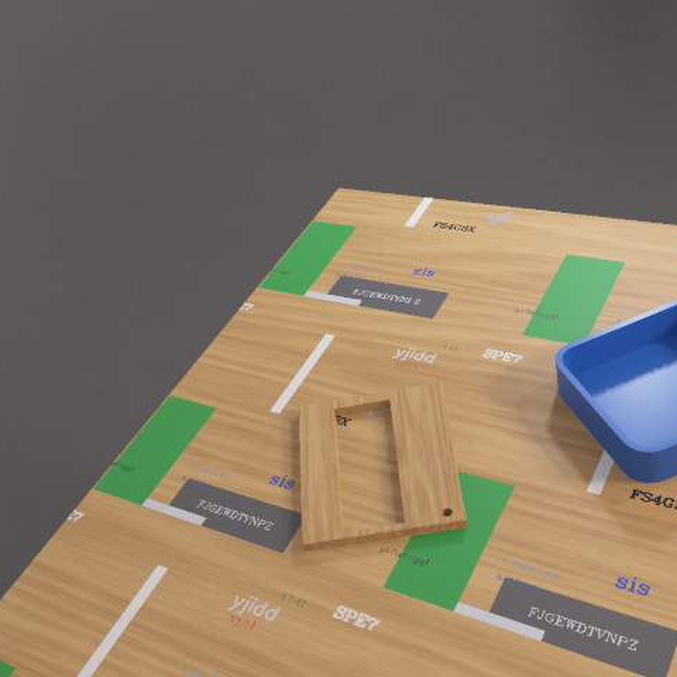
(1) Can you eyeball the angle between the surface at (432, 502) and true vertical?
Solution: 90 deg
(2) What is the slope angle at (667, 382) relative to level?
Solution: 0 deg
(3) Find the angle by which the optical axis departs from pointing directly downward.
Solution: 50 deg
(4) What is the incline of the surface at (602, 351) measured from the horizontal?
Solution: 90 deg
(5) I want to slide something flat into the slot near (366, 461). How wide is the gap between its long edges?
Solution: 4.5cm
